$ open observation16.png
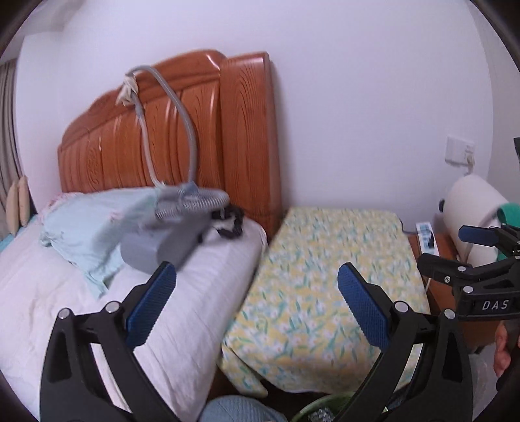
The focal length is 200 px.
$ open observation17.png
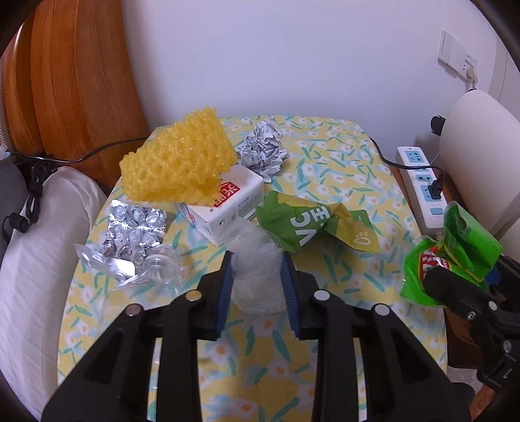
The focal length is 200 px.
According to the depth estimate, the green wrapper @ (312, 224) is 5.3 inches from the camera.
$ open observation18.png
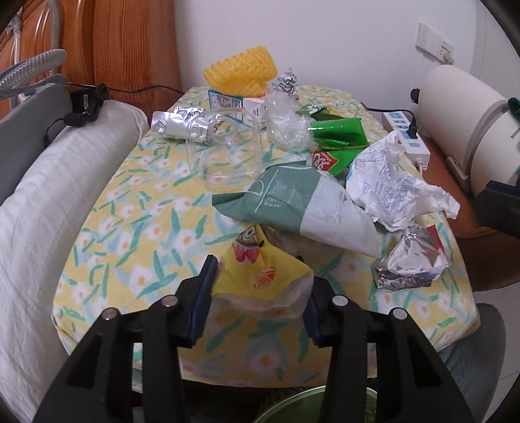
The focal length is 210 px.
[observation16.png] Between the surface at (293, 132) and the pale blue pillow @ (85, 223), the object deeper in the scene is the surface at (293, 132).
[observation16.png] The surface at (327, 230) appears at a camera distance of 22.0 inches.
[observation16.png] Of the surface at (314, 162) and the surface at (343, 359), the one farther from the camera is the surface at (314, 162).
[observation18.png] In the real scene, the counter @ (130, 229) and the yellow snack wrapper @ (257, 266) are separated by 4.7 inches, point to point.
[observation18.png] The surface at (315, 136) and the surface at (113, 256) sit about 7.9 inches from each other.
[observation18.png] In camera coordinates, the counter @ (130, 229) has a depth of 5.8 inches.
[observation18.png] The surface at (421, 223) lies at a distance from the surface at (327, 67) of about 17.5 inches.
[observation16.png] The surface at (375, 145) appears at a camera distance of 21.5 inches.
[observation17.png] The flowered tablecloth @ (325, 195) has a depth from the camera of 8.3 inches.
